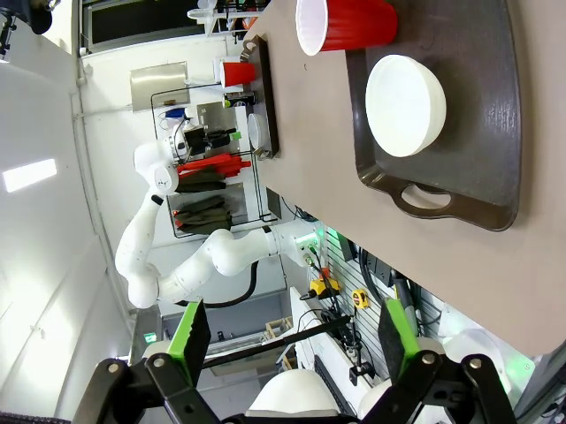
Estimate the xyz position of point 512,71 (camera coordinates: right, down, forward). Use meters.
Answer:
(0.203, -0.134, 0.217)

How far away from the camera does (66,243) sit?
2.738m

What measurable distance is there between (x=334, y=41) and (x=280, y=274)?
5112mm

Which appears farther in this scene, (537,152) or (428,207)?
(428,207)

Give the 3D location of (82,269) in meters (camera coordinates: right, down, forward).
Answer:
(-2.269, 0.564, 3.028)

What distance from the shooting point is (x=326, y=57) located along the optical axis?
0.548 metres

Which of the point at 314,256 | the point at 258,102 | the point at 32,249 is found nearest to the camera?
the point at 258,102

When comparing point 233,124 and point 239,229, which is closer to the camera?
point 233,124

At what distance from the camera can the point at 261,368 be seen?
4.560 metres

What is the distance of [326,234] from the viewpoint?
1.095 metres

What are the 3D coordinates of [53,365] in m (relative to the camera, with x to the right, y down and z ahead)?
(-1.893, 1.185, 1.907)

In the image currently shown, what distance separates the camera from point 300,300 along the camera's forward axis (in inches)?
54.28

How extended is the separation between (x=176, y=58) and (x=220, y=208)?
2157 mm

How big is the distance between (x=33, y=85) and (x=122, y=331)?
3.384 m

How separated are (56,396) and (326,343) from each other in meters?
2.258

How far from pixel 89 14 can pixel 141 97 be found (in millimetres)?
1468

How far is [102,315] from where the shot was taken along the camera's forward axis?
3.352 m

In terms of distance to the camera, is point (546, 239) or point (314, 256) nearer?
point (546, 239)

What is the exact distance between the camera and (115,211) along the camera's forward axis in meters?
3.877

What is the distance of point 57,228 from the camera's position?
257.5cm

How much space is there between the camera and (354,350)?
3.242 ft

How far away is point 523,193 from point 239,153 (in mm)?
4250

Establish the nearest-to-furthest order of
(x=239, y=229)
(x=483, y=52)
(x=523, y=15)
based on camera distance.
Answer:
(x=523, y=15), (x=483, y=52), (x=239, y=229)
